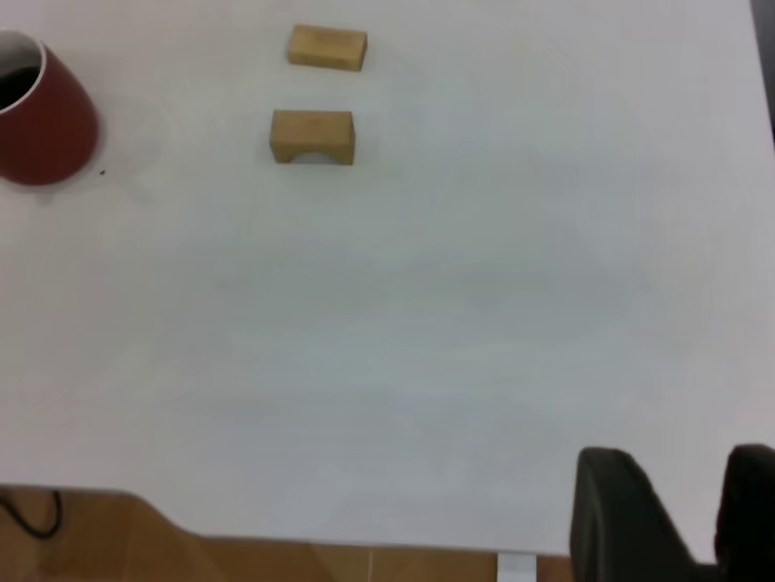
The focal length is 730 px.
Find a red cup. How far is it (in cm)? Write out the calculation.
Pixel: (50, 126)
Endpoints: (49, 49), (49, 183)
Size in the image = 183 − 49 = 134 px
Real size ≈ 10.3 cm
Depth = focal length × real size ÷ size in the image = 730 × 10.3 ÷ 134 = 56.1 cm
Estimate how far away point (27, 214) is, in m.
0.57
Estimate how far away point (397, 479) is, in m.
0.48
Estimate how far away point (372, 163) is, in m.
0.58
